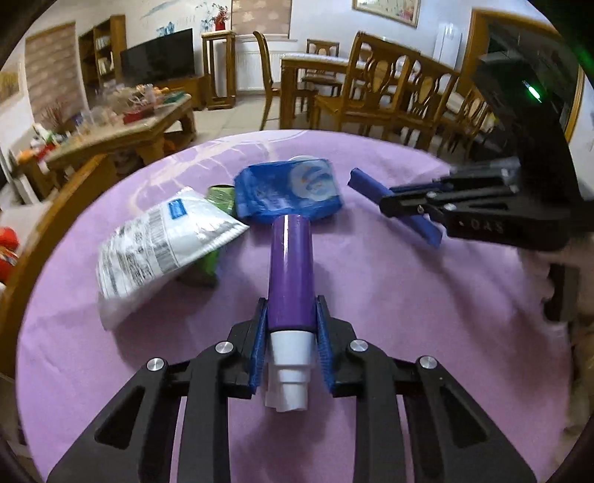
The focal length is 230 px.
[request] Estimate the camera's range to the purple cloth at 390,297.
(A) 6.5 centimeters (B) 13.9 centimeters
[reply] B
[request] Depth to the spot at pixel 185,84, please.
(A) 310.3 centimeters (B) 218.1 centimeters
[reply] B
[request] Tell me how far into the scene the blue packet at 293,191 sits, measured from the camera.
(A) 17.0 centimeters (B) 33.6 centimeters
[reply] A
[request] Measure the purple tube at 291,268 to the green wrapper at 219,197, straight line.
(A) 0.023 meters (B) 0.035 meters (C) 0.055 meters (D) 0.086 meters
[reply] D
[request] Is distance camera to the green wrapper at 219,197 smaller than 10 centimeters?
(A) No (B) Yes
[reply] A
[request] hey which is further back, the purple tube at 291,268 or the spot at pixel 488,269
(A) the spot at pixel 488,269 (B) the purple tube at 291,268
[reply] A
